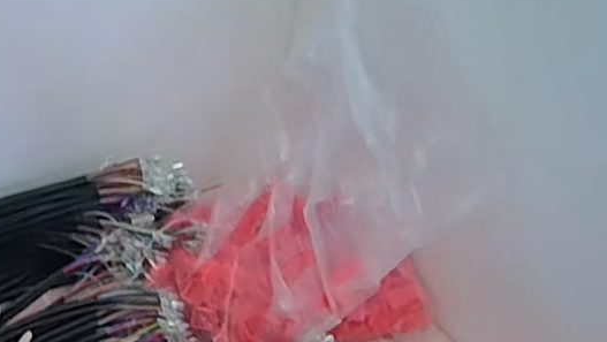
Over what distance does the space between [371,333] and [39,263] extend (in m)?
0.296

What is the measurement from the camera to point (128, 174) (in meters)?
0.590

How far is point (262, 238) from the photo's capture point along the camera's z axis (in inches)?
19.34

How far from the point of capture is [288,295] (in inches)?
19.21

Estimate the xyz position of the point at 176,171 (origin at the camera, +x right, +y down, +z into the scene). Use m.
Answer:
(-0.133, 0.001, 0.690)

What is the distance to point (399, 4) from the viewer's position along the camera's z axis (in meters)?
0.589

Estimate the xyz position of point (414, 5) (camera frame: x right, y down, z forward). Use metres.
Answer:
(0.084, -0.131, 0.576)

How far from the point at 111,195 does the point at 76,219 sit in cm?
3.7

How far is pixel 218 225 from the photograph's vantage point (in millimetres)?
543

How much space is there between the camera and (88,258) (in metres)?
0.553

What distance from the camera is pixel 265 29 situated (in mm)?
697

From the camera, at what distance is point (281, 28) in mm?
694

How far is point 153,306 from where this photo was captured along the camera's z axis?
20.70 inches

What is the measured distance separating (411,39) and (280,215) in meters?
0.186

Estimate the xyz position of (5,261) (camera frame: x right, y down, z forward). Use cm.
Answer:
(-26.0, 7.9, 55.0)

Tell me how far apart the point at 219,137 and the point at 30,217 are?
8.62 inches

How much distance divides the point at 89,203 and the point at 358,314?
0.251 m
